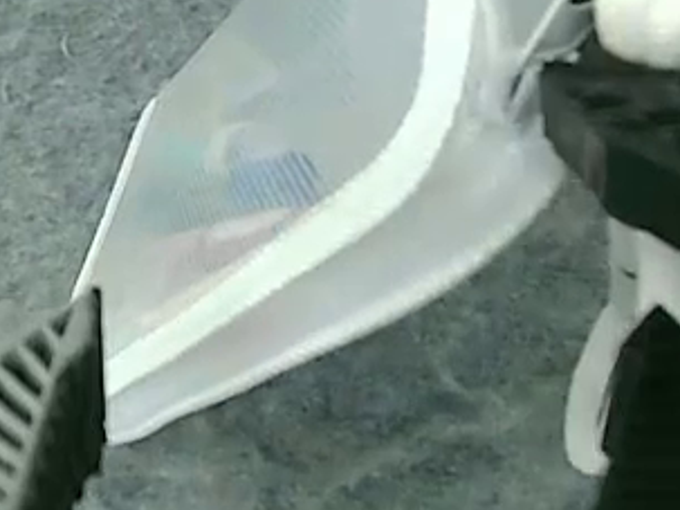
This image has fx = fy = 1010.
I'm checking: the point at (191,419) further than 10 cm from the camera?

Yes

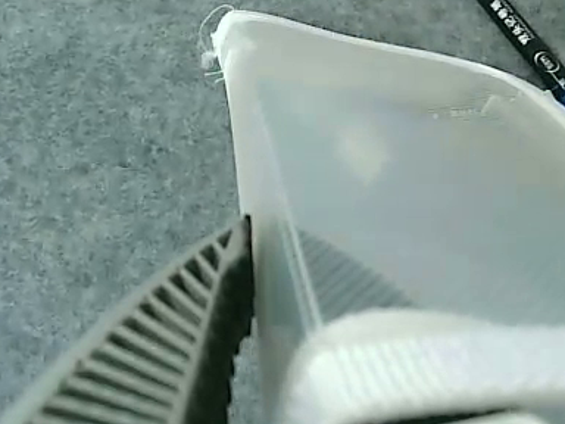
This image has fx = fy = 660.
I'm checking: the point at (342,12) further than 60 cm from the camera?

No

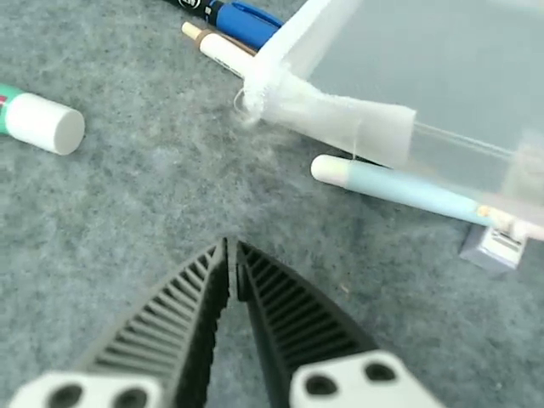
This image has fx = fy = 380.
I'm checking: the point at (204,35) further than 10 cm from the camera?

Yes

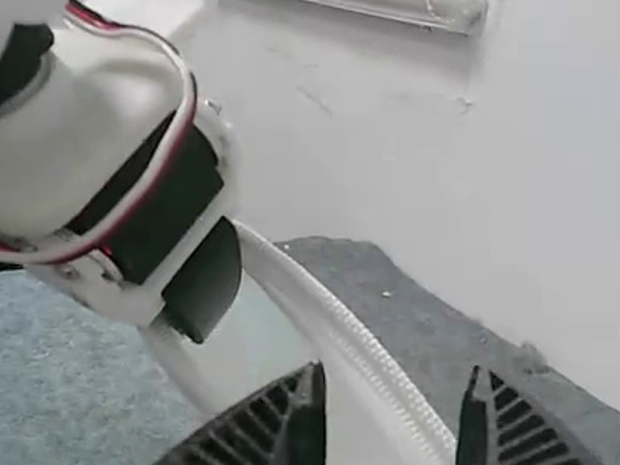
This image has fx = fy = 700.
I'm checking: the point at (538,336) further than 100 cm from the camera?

No

